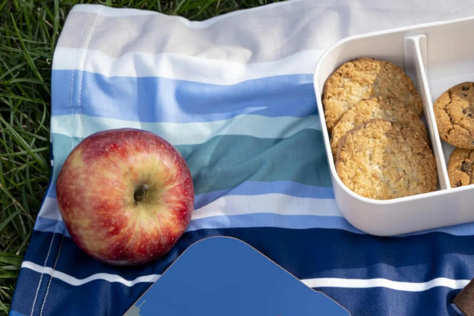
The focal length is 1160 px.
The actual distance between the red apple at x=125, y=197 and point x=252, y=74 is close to 117 millimeters.
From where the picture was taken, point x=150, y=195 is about 645 millimeters away.
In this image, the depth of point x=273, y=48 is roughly 693 millimeters.
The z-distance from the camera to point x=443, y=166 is 635 millimeters.
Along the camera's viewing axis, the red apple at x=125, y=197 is 632 millimeters out.
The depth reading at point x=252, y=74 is 689 millimeters.
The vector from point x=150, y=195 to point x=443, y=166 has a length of 164 millimeters.
